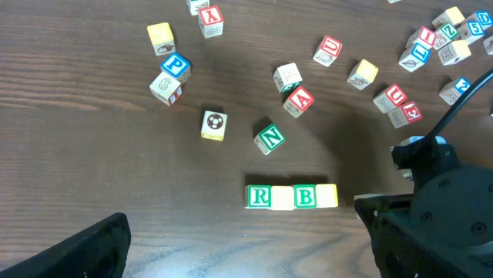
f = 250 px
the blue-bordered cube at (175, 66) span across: 3.6 centimetres
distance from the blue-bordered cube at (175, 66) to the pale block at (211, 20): 9.1 centimetres
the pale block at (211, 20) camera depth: 36.6 centimetres
